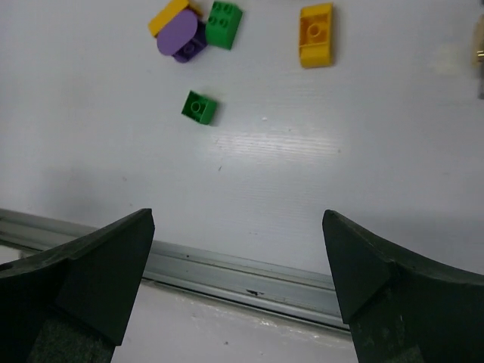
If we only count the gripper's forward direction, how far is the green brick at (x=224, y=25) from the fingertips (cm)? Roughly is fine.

27 centimetres

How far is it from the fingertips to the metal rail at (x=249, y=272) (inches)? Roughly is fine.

9 inches

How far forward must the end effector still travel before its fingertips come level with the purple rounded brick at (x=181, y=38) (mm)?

275 millimetres

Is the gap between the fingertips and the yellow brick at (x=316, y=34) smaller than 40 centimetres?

yes

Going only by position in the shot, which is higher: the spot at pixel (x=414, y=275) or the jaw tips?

the jaw tips

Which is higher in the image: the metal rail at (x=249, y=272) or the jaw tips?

the jaw tips

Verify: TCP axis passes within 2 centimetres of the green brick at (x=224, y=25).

no

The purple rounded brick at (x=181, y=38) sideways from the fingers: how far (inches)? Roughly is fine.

left 3 inches

